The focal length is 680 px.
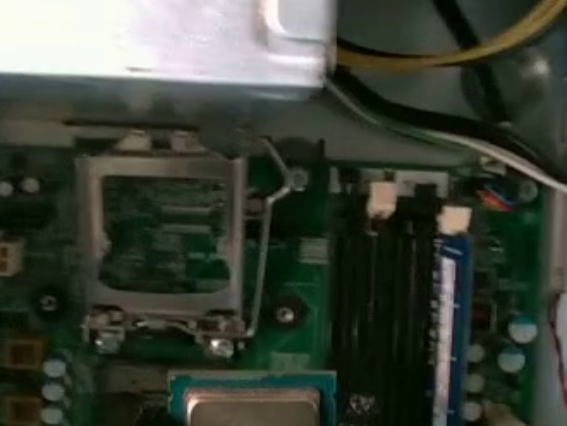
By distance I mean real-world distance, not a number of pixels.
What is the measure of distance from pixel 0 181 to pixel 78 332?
5.4 centimetres

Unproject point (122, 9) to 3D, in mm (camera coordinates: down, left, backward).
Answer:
(-22, 17, -71)

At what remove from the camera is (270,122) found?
0.723 ft

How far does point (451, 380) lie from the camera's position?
0.199m

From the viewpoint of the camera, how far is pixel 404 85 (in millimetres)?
228

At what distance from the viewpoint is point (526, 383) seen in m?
0.227

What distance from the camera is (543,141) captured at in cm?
23.3

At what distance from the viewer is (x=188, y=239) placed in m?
0.215

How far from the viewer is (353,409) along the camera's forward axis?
0.220 m

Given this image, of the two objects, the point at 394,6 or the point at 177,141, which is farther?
the point at 394,6

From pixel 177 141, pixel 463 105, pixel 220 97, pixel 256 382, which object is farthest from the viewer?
pixel 463 105

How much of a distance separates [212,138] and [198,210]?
0.114 feet

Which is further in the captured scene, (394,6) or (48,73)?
(394,6)

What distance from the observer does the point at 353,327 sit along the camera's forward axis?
21.9cm

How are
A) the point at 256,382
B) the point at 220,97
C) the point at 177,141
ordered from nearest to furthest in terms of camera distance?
the point at 220,97 → the point at 256,382 → the point at 177,141

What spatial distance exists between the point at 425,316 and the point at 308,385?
0.072 metres

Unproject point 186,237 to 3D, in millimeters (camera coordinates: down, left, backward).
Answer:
(8, 31, -215)

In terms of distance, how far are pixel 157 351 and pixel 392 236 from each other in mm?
82

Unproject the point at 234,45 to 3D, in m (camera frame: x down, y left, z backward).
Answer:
(-0.018, 0.005, -0.073)

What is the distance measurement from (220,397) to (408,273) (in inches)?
3.39

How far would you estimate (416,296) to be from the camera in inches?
8.55

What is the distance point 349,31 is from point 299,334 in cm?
10.0

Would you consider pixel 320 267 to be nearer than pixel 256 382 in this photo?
No
